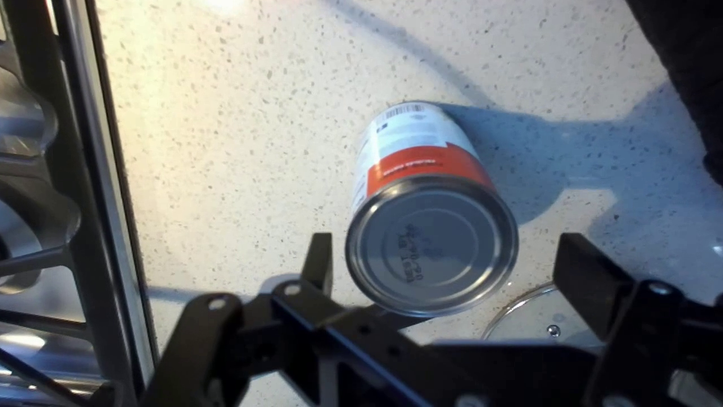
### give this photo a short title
can between gripper fingers

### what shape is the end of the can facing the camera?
round

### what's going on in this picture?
a black robot gripper is reaching toward a metal can with a red and white label on a speckled countertop, with part of a stove on the left.

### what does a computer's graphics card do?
it handles drawing images and video so they can be shown on the screen.

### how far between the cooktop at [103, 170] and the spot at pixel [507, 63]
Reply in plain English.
I'd say 26.5 cm.

